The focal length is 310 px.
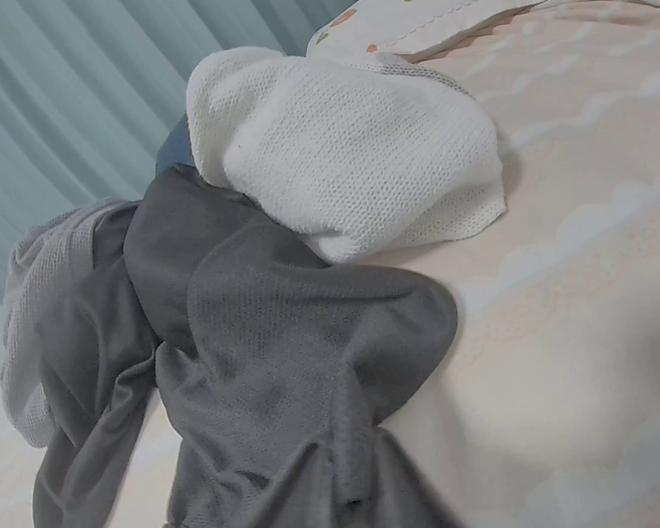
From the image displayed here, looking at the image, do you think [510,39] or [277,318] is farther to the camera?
[510,39]

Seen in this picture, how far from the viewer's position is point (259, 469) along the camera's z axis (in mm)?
98

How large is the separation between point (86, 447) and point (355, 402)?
190mm

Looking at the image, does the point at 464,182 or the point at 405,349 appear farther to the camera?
the point at 464,182

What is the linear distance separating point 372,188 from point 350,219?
1.5 cm

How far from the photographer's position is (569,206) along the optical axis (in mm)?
111

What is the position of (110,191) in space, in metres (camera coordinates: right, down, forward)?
(-1.131, -0.374, 1.382)

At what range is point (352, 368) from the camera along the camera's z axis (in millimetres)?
97

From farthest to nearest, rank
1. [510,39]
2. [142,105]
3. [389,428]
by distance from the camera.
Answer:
1. [142,105]
2. [510,39]
3. [389,428]

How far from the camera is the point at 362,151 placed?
0.121 meters

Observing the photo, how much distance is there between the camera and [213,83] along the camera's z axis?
4.92 inches

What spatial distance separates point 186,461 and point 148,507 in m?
0.054

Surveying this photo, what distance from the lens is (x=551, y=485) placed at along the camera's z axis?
0.191 ft

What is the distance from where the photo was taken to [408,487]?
2.37 inches

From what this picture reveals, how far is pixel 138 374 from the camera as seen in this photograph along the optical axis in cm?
17.6

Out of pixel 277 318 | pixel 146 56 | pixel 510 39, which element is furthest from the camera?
pixel 146 56

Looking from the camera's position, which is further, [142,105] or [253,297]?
[142,105]

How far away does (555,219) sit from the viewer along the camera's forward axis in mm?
111

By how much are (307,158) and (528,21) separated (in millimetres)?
412

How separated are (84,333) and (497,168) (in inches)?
9.82

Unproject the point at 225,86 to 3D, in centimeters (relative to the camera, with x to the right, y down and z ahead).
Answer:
(-4.9, -8.1, 12.7)

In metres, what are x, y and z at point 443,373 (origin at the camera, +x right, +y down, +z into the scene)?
(0.039, 0.037, 0.098)

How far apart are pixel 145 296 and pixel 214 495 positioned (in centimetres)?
10.3
